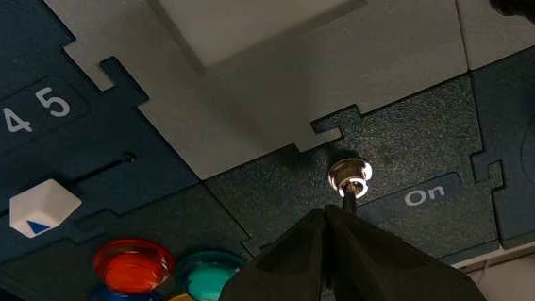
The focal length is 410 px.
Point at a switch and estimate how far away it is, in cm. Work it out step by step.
Position in the image: (42, 206)
Edges: (32, 188), (53, 228)
Size in the image = √((53 - 32)² + (228 - 188)²) = 45 px
True size ≈ 1.5 cm
Depth = focal length · true size / size in the image = 410 · 1.5 / 45 = 13.7 cm
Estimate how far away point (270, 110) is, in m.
0.132
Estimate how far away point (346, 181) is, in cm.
14.8
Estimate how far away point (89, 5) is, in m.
0.106
